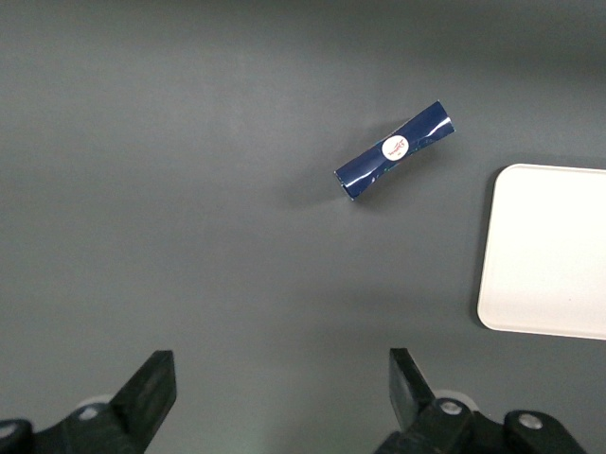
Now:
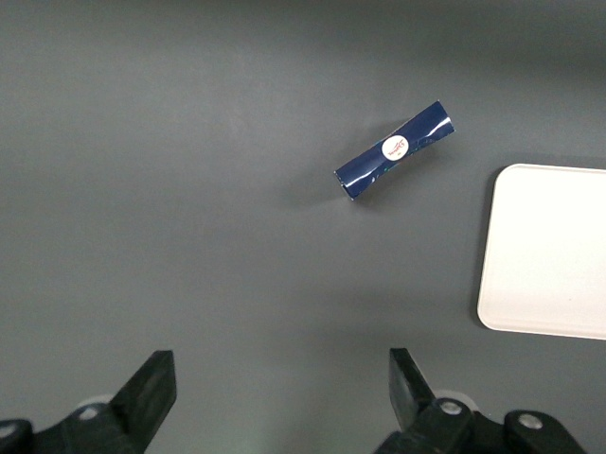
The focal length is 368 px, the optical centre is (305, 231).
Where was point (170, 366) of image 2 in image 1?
on the gripper
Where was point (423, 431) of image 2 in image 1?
on the gripper
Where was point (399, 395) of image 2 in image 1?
on the gripper
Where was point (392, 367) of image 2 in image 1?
on the gripper
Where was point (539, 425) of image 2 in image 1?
on the gripper
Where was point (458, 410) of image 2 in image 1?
on the gripper
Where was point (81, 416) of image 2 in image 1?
on the gripper
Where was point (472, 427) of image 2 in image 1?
on the gripper
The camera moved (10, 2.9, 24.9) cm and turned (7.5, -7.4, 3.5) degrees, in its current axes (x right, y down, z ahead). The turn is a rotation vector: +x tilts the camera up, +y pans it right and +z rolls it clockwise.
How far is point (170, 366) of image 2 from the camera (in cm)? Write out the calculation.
Match in image 1: it moves with the camera, so can't triangulate
Depth by eye ≈ 14.6 cm
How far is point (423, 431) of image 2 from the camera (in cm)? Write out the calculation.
Match in image 1: it moves with the camera, so can't triangulate
Depth by eye ≈ 9.0 cm
